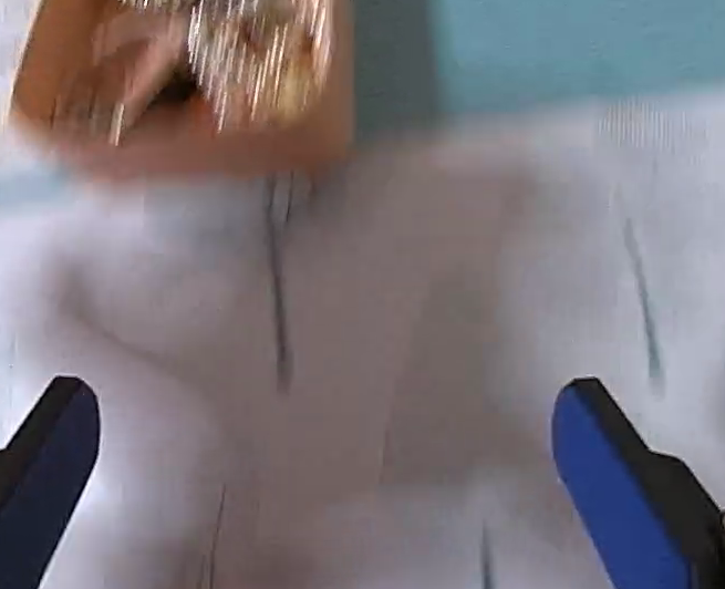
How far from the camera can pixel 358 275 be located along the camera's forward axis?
232mm

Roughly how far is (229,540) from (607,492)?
0.147 m

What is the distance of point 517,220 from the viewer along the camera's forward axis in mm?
228

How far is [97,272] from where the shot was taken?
0.820 feet

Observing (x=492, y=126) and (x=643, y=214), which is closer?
(x=643, y=214)

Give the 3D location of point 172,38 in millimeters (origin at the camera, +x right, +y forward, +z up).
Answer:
(-81, 265, 108)

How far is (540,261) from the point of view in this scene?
22.2 cm

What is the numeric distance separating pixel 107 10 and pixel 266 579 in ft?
0.815

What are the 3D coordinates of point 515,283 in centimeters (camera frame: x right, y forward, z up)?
(5.1, 22.2, 0.3)

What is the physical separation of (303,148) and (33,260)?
0.127 metres

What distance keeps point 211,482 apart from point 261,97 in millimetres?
141

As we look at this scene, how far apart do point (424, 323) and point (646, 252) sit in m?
0.080

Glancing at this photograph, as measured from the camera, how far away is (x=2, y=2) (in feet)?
1.047

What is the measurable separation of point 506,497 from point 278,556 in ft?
0.243

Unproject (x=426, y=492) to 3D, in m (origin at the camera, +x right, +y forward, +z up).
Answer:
(0.020, 0.206, -0.062)

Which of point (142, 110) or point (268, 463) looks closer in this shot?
point (268, 463)

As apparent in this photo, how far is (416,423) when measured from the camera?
213mm

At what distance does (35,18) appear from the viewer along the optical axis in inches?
9.26

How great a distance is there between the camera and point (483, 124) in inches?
9.51

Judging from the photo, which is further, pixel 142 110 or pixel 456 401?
pixel 142 110

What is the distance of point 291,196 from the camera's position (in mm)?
246
